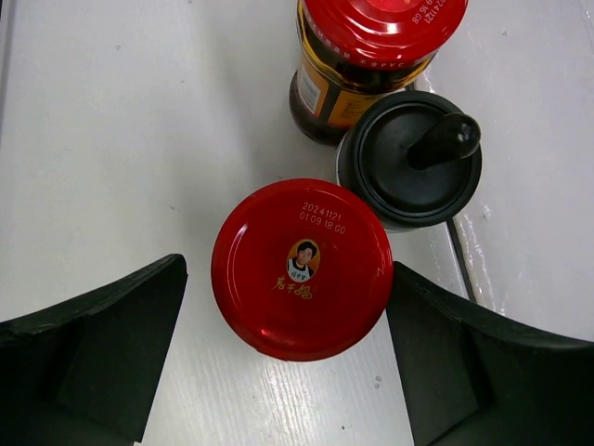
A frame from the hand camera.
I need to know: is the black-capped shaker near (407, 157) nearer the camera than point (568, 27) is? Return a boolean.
true
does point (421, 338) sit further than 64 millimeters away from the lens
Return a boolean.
true
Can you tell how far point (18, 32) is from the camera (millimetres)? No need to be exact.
256
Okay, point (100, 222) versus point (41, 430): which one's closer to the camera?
point (41, 430)
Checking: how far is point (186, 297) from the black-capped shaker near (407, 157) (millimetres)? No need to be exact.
179
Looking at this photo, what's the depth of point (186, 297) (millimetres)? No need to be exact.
256
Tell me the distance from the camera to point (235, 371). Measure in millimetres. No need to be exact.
256
